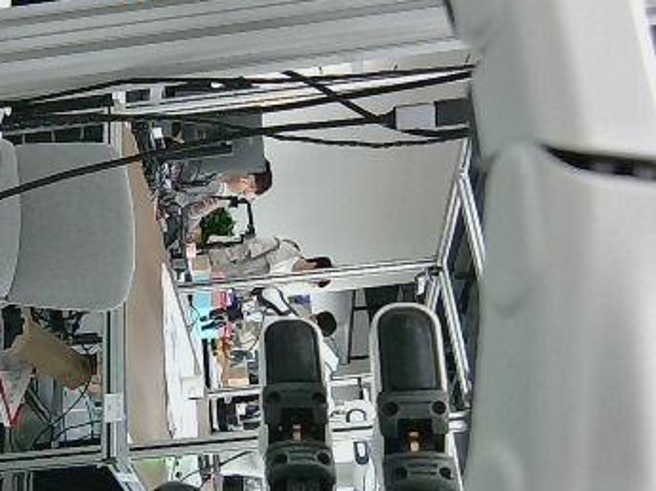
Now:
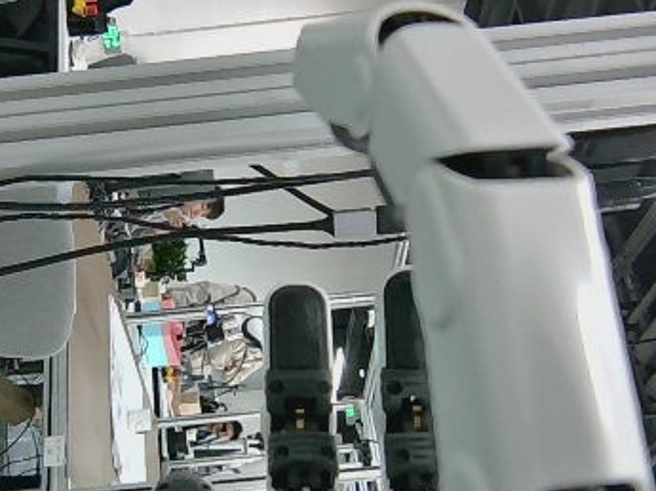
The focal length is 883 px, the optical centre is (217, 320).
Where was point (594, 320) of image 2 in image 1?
moved
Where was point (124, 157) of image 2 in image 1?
[208, 59]
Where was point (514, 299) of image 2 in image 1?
moved
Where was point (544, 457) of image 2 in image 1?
moved
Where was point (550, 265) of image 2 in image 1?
moved
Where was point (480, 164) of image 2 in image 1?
moved
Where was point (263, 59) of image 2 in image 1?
out of view
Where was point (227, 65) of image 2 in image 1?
out of view
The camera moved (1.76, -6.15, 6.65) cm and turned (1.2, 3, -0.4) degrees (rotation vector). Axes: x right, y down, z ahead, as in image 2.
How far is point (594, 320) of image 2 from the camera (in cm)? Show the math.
Match in image 1: it moved, so can't triangulate
Depth ≈ 10.2 cm
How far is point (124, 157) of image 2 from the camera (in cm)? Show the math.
Match in image 1: (208, 59)
Lens distortion: small
Without the rotation = (208, 59) rotated by (-1.2, -3, 0.4) degrees = (164, 78)
Parallax in y = 78 - 157 = -79 px
Pixels from centre = 78 - 320 = -242 px
Depth = (focal length · move down - pixels from centre · move ahead) / parallax = (883 · (-6.15) - (-242) · 6.65) / (-79) = (-5430.45 - (-1609.3)) / (-79) = -3821.15 / (-79) = 48.4 cm
